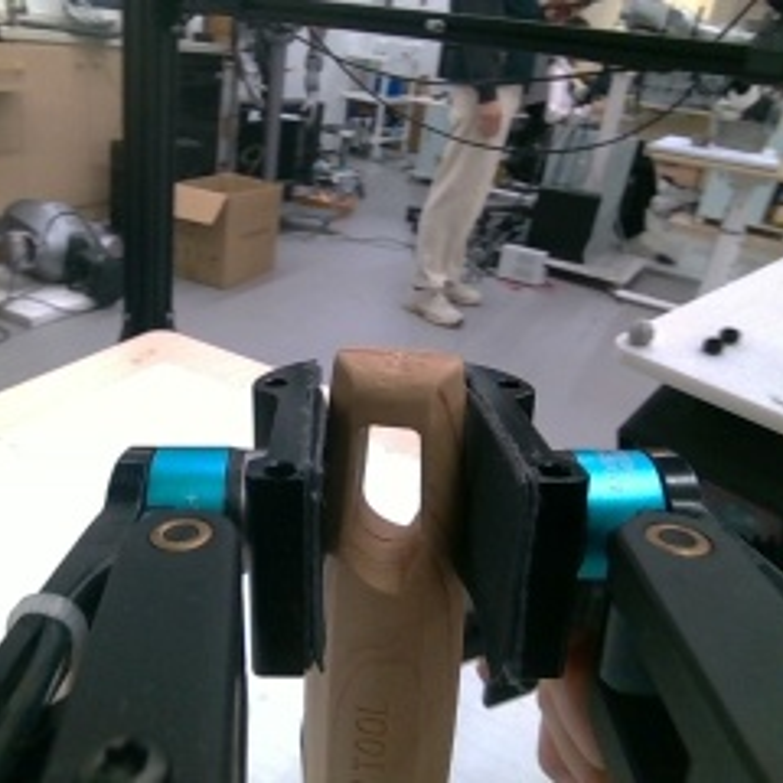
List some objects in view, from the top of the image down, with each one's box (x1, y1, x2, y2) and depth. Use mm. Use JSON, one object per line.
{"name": "white pole", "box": [584, 72, 633, 192], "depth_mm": 3347}
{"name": "cardboard box", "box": [173, 173, 281, 287], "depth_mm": 2646}

